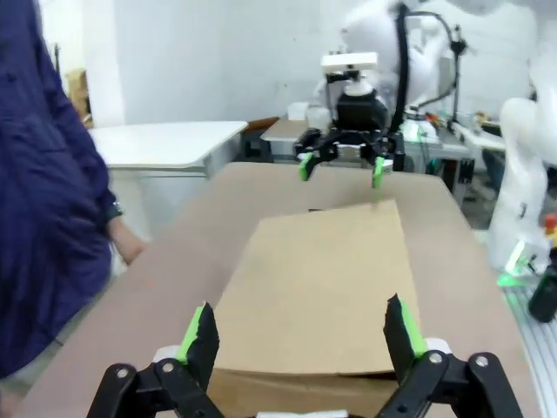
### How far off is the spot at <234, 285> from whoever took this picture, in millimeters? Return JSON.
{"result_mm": 315}

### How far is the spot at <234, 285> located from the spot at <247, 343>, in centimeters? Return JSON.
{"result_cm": 8.1}

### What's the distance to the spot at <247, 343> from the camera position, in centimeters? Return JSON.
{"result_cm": 24.4}

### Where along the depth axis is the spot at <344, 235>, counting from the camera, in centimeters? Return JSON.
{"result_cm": 35.1}

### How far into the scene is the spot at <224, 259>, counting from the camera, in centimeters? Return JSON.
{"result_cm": 49.4}

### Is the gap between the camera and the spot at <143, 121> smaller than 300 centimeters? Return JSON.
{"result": true}

